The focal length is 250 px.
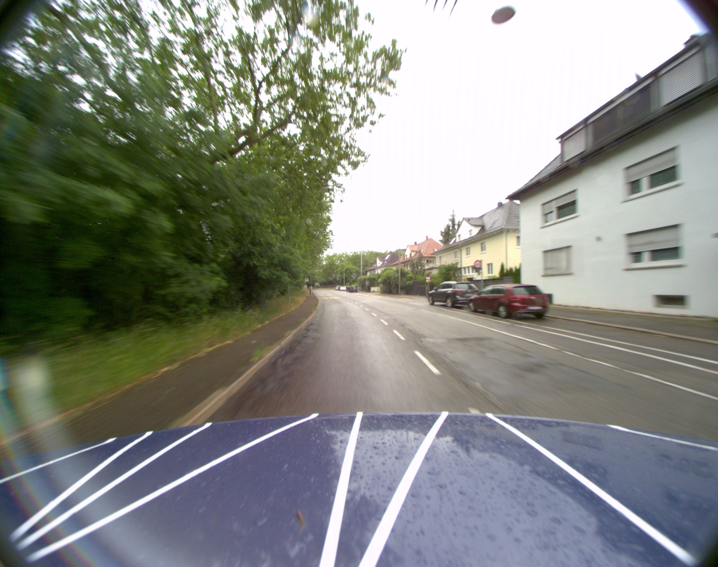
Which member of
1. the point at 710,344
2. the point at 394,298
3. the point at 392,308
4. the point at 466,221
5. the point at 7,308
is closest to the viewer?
the point at 7,308

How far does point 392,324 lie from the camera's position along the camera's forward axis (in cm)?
1047

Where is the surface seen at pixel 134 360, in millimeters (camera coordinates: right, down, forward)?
(-4354, 1416, 4851)

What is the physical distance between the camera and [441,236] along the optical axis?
248 ft

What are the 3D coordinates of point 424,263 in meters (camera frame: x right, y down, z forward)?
(10.79, -3.76, 42.64)

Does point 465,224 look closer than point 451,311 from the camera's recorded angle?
No

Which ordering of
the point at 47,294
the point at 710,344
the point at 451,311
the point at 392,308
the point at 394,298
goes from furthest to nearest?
1. the point at 394,298
2. the point at 392,308
3. the point at 451,311
4. the point at 710,344
5. the point at 47,294

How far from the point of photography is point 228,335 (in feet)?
24.5

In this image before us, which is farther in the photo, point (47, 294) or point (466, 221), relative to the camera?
point (466, 221)

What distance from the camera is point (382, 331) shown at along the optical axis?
8898 mm

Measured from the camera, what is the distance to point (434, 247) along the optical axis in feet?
180

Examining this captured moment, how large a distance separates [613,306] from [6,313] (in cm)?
1919

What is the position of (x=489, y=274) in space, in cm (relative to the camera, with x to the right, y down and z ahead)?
(1588, -143, 3094)

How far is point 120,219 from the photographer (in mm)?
3818

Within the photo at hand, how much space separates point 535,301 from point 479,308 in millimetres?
2630

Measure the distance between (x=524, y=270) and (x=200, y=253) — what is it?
1859 centimetres

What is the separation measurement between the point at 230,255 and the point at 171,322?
2957 mm

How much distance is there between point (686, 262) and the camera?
29.7 feet

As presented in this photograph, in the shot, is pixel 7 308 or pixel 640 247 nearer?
pixel 7 308

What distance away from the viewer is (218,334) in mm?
7048

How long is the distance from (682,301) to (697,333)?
403cm

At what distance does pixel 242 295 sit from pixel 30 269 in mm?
6773

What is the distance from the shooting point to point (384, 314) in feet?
44.9
